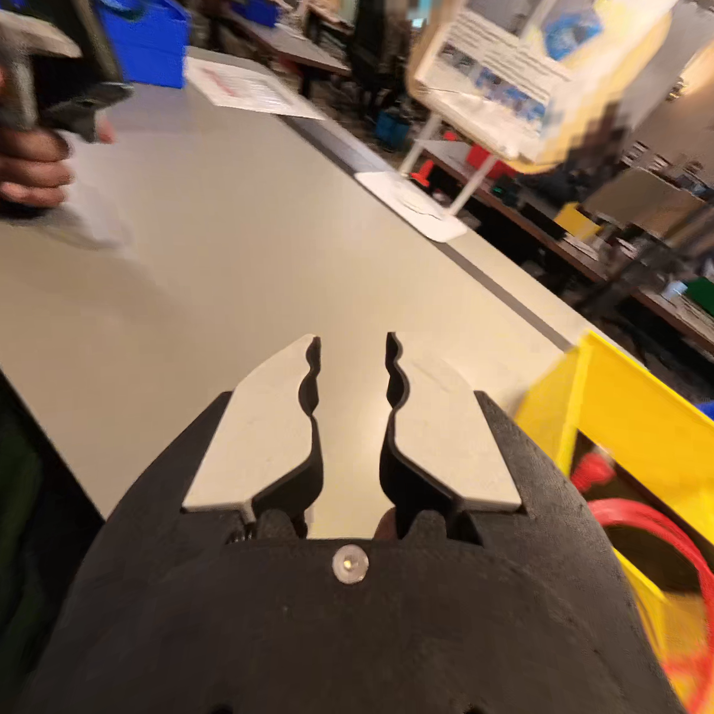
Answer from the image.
distance the yellow bin at [637, 425] and the blue bin at [147, 42]
Use cm. Answer in a sentence. distance from the yellow bin at [637, 425] to the blue bin at [147, 42] is roughly 88.3 centimeters
I want to know how far the surface at [6, 597] is from the surface at [203, 207]. Use cm. Answer in a sentence. The surface at [6, 597] and the surface at [203, 207] sit about 40.4 centimeters from each other.
Camera-to-blue bin at [147, 42] range? Use cm. Answer in a sentence. The depth of the blue bin at [147, 42] is 47.3 centimeters.
In this photo, does the surface at [27, 428] lie less than 20 centimeters from the point the shot was taken from? no
Give me the depth of the yellow bin at [637, 425]. Use cm. Answer in a sentence. From the lens, the yellow bin at [637, 425] is about 34.8 centimeters away.
Check whether the distance from the camera to the surface at [523, 171] exceeds 100 centimeters. no
How far does the camera sit from the surface at [203, 207]? Use cm. Answer in a sentence. The range from the camera to the surface at [203, 207] is 37.7 centimeters.
